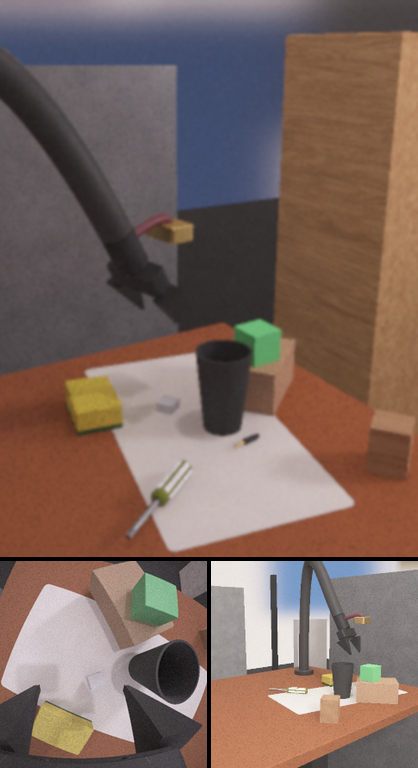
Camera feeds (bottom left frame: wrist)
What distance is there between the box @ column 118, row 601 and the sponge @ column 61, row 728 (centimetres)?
21.5 cm

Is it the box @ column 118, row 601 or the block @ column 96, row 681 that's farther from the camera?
the block

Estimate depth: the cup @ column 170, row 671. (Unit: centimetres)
21.0 cm

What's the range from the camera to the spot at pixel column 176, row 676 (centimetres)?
19.5 cm

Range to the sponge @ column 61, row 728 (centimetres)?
19.9 cm

